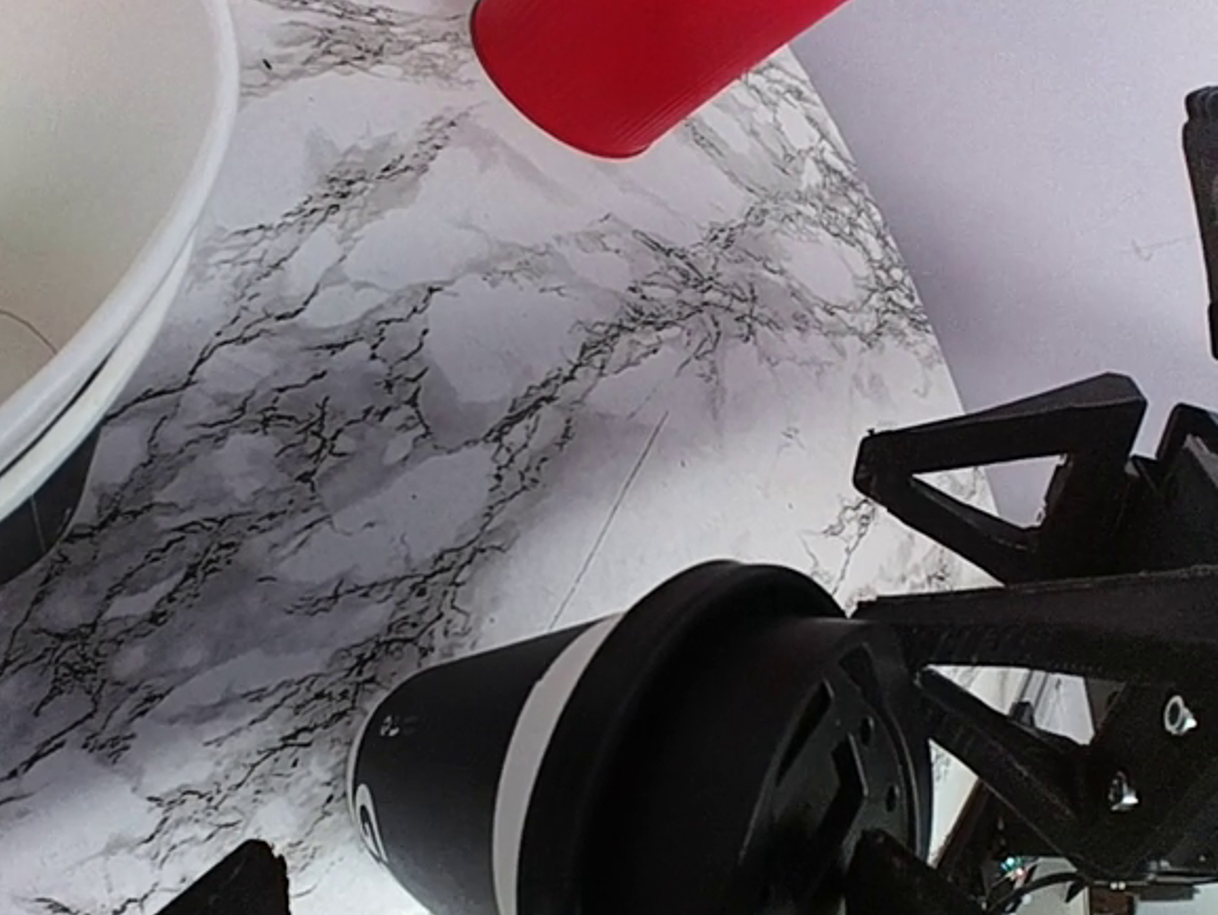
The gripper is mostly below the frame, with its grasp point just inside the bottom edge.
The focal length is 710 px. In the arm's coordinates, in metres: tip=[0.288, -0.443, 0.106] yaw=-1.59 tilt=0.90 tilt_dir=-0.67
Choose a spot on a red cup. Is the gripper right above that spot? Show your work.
Red cup: at (607, 68)
Where the gripper would land: (563, 883)
Error right in the picture ≈ 0.067 m
Error up in the picture ≈ 0.247 m
Picture right, in the arm's axes = (cos(yaw), sin(yaw)) = (cos(-1.59), sin(-1.59)) = (-0.019, -1.000)
Picture up, in the arm's axes = (-sin(yaw), cos(yaw)) = (1.000, -0.019)
Move = error right × picture right + error up × picture up = 0.067 × (-0.019, -1.000) + 0.247 × (1.000, -0.019) = (0.246, -0.072) m
New position = tip + move = (0.288, -0.443) + (0.246, -0.072) = (0.534, -0.515) m
Length of the move = √(0.246² + (-0.072)²) = 0.256 m
Lined up (within 0.02 m)? 0.256 ≥ 0.02, so no
